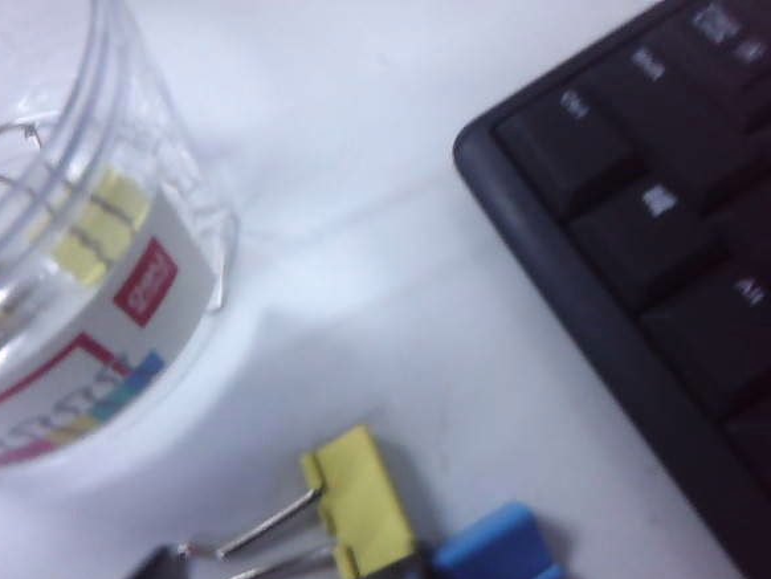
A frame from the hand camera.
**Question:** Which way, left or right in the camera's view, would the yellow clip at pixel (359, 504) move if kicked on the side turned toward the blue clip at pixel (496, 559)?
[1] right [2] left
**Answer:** 2

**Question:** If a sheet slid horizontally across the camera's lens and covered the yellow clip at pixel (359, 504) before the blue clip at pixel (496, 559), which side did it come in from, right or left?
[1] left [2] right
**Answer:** 1

